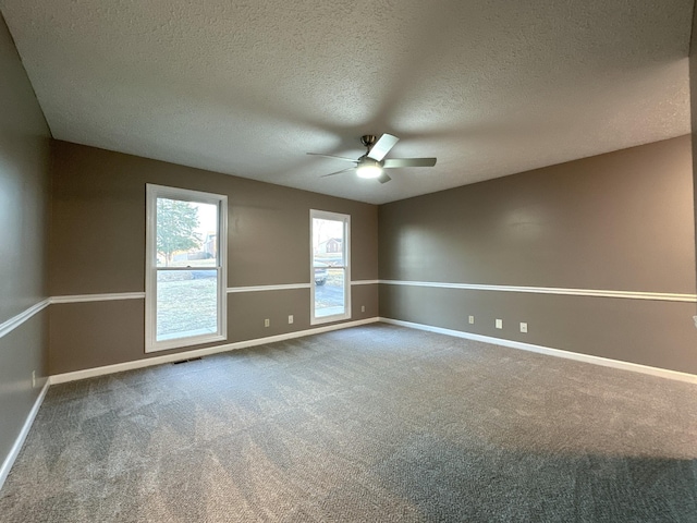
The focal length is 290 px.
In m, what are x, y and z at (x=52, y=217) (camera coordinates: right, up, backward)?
(-3.04, 0.45, -2.97)

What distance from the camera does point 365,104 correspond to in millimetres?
2340

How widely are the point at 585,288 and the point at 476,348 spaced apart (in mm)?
1534

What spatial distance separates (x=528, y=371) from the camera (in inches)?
128

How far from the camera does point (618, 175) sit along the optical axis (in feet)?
11.0

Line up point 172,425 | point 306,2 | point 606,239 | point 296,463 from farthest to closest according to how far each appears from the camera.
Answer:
point 606,239 > point 172,425 > point 296,463 > point 306,2

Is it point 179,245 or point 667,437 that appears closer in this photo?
point 667,437

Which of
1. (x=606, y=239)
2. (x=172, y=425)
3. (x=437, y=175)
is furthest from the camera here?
(x=437, y=175)

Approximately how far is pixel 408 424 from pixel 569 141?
326cm

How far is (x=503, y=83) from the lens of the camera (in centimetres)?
209

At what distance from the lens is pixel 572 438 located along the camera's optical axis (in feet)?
6.54

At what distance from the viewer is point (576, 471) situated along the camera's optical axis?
168 centimetres

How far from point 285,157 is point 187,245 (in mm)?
1776

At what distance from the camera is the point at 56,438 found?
201cm

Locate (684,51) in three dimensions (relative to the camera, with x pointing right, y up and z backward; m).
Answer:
(2.05, 1.28, -1.77)

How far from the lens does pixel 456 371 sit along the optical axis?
10.7ft

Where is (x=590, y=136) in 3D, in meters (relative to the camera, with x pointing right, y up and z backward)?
(2.48, 1.28, -2.96)

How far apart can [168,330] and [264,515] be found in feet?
9.85

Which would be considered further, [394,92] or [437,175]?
[437,175]

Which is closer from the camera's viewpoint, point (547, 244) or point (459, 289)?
point (547, 244)

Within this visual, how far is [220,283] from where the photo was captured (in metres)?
4.12

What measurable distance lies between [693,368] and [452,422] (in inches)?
109

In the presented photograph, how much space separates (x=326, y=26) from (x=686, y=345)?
440cm
